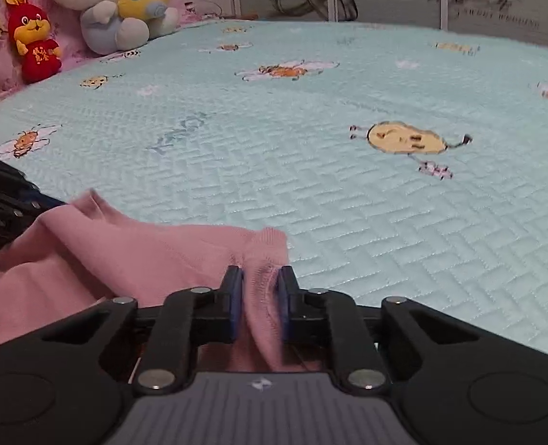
**Question:** Tell me: the surface at (447,186) or the surface at (222,318), which is nearer the camera?
**Answer:** surface at (222,318)

**Question:** Tell me: the surface at (319,114) or the surface at (335,206), which is nearer the camera?
**Answer:** surface at (335,206)

**Question:** Tell me: the surface at (320,37) or the surface at (393,52), which is nearer the camera?
**Answer:** surface at (393,52)

**Question:** How far are the surface at (335,206) and the surface at (452,123) from each other in cm?
**Answer:** 22.6

